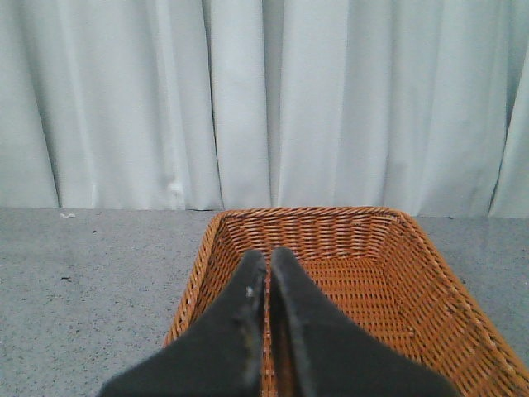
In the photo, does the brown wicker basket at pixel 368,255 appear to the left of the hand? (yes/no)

no

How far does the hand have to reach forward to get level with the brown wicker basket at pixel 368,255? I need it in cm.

Around 34.5 cm forward.

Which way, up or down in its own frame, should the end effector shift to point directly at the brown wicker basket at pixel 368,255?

Go down.

